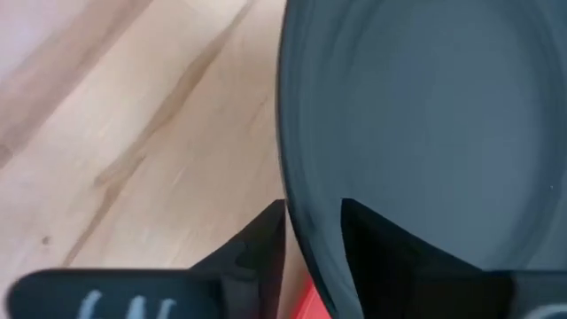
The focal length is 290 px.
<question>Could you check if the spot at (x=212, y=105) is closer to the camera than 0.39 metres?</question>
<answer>Yes</answer>
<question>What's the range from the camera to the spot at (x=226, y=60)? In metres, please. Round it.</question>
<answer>0.20 metres</answer>
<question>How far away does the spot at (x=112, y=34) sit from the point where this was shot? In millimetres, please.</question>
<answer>161 millimetres</answer>
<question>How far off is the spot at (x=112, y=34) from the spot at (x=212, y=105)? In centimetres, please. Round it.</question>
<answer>7 centimetres</answer>
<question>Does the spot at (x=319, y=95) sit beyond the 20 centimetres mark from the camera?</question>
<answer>No</answer>
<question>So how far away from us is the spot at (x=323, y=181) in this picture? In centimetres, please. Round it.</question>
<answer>10 centimetres</answer>
